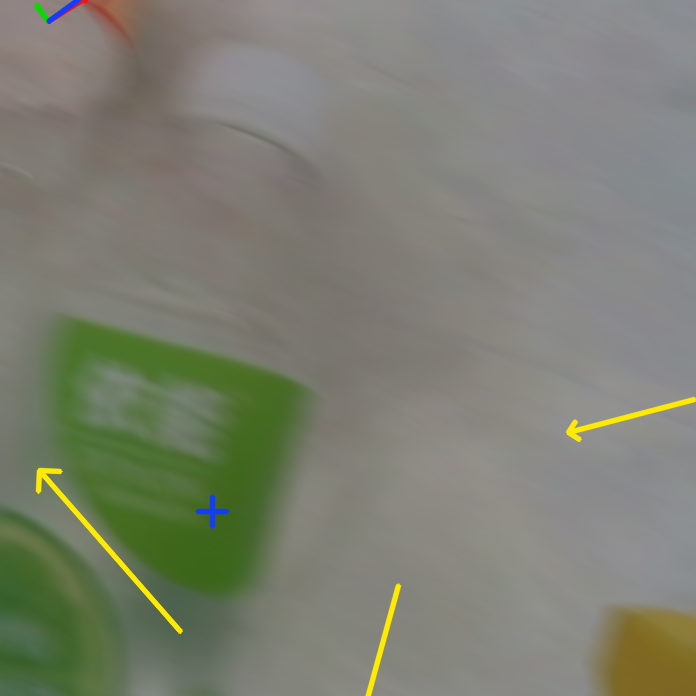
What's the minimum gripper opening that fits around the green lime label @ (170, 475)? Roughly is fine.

4 cm

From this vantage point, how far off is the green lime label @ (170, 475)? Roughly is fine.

12 cm

